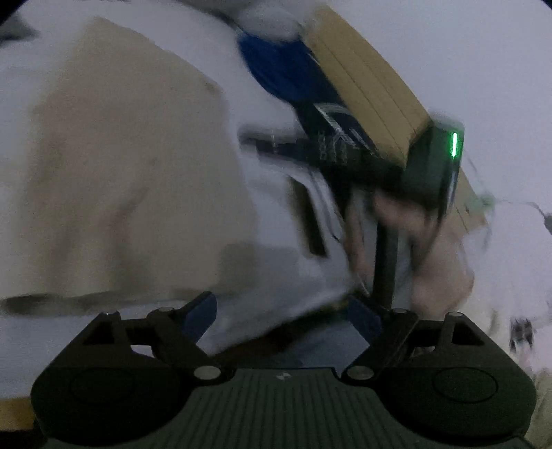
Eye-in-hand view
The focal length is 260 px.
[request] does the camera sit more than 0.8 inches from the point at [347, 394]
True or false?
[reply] true
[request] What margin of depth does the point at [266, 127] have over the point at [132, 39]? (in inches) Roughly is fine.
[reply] 9 inches
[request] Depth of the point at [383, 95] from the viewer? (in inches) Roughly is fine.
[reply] 36 inches
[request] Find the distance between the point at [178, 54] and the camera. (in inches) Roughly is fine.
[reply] 12 inches
